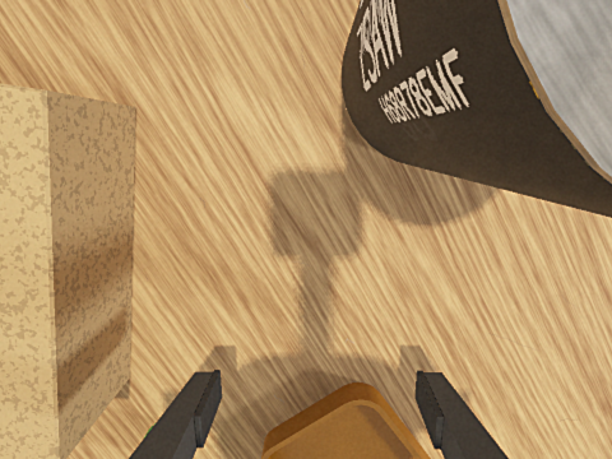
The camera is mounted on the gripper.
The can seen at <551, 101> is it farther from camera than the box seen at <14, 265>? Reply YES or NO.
NO.
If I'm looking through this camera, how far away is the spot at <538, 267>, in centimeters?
15.1
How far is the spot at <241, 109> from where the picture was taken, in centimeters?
13.9
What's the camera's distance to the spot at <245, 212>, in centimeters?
14.8
